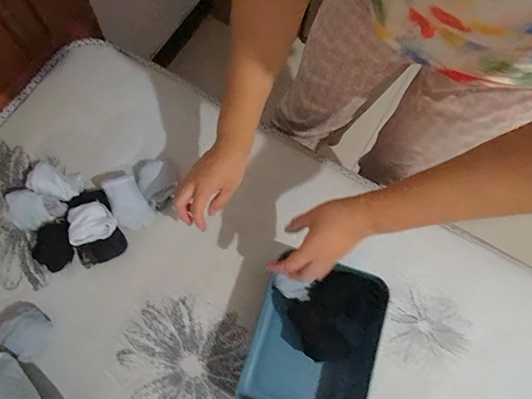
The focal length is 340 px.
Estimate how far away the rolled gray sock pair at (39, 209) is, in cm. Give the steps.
Edge pixels: (4, 196), (64, 214)
True span ≈ 11.0 cm
Apparent span = √((64 - 4)² + (214 - 196)²) = 63 px
Depth = focal length × true span / apparent span = 340 × 11.0 / 63 = 59.4 cm
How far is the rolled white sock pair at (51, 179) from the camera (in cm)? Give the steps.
Edge pixels: (28, 172), (81, 192)
True span ≈ 10.2 cm
Apparent span = √((81 - 28)² + (192 - 172)²) = 57 px
Depth = focal length × true span / apparent span = 340 × 10.2 / 57 = 60.8 cm
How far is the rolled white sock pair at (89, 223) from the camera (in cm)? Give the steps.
Edge pixels: (67, 232), (116, 219)
True span ≈ 8.4 cm
Apparent span = √((116 - 67)² + (232 - 219)²) = 51 px
Depth = focal length × true span / apparent span = 340 × 8.4 / 51 = 56.0 cm
